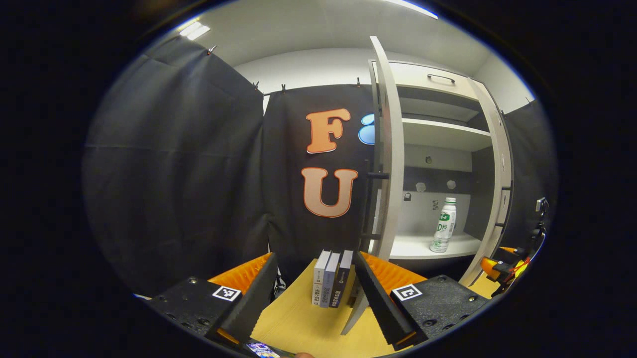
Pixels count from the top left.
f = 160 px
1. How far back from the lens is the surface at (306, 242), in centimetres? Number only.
92.6
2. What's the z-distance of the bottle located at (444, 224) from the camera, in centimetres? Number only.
34.8
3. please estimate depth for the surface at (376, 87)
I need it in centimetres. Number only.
41.8
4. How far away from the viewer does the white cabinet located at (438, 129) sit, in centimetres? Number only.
38.2
